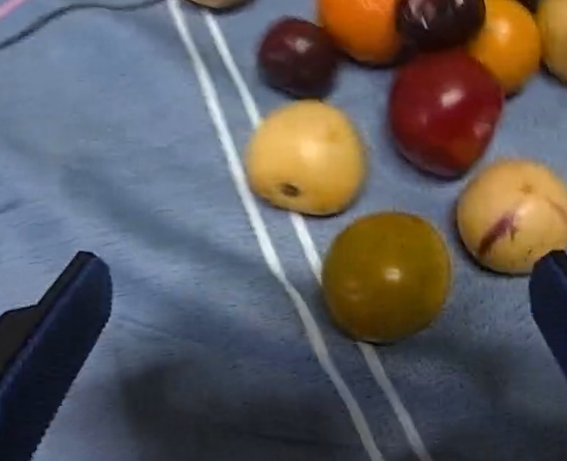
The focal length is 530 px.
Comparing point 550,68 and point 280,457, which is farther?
point 550,68

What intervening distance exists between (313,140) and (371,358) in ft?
0.234

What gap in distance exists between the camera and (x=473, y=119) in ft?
0.527

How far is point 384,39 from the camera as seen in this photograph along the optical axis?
184mm

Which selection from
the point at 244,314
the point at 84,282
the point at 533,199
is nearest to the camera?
the point at 84,282

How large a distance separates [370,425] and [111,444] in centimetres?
8.2

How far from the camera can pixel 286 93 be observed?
202mm

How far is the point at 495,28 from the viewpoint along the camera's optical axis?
0.562 ft

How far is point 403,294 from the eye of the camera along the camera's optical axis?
0.467ft

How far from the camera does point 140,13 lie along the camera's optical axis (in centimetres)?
22.0

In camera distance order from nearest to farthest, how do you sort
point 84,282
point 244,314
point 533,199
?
point 84,282 → point 533,199 → point 244,314

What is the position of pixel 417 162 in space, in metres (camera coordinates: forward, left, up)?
(0.173, -0.045, 0.022)

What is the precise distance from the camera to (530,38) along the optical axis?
17.4cm

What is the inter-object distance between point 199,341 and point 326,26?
0.125 meters

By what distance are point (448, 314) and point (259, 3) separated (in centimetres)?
15.3

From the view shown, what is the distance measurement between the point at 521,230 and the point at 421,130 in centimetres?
4.6

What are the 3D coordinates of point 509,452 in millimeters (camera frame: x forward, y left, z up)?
(148, -69, -75)

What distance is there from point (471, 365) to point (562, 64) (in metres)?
0.122

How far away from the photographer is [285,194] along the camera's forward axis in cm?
17.0

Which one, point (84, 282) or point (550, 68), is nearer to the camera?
point (84, 282)

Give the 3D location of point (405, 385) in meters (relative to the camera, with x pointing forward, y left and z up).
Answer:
(0.159, -0.037, -0.050)

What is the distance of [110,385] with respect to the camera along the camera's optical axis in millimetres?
165

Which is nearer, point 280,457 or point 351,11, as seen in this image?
point 280,457
